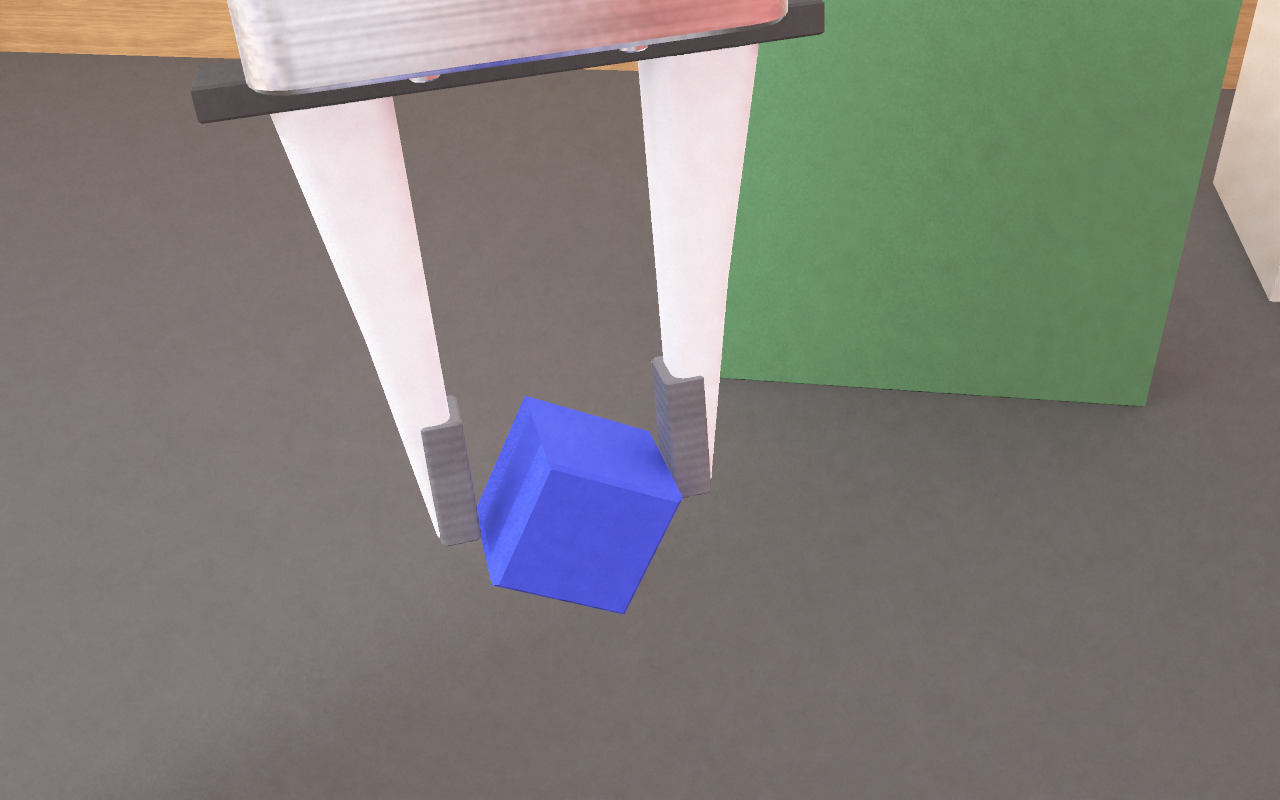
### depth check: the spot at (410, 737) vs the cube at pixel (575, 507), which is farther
the spot at (410, 737)

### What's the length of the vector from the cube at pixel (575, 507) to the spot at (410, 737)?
4.0 ft

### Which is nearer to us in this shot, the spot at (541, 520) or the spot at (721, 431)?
the spot at (541, 520)

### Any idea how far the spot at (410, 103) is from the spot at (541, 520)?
9.3 ft

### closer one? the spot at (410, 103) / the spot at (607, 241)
the spot at (607, 241)

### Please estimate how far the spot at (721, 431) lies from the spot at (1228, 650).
2.4 ft

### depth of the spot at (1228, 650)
4.8 ft

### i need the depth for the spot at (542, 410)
0.9 ft

